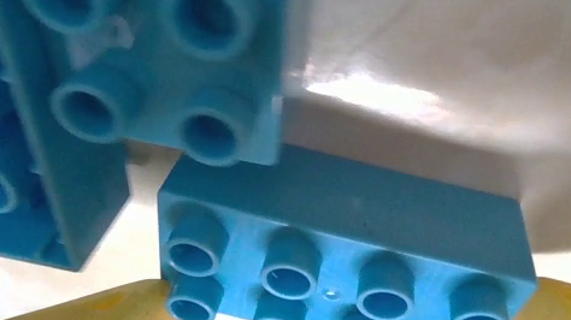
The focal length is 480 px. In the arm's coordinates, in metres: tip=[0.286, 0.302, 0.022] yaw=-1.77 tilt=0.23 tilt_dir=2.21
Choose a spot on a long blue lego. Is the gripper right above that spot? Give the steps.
Long blue lego: pixel (342, 279)
Going straight down, the gripper lands at: (345, 300)
Error right in the image ≈ 0.000 m
Error up in the image ≈ 0.012 m
Image right, in the arm's axes = (cos(yaw), sin(yaw)) = (cos(-1.77), sin(-1.77)) = (-0.198, -0.980)
Image up, in the arm's axes = (-sin(yaw), cos(yaw)) = (0.980, -0.198)
Move = error right · image right + error up · image up = 0.000 · (-0.198, -0.980) + 0.012 · (0.980, -0.198) = (0.012, -0.002) m
Target = tip + move = (0.286, 0.302) + (0.012, -0.002) = (0.298, 0.300) m
Length of the move = √(0.012² + (-0.002)²) = 0.012 m
Lined up (within 0.02 m)? 0.012 < 0.02, so yes
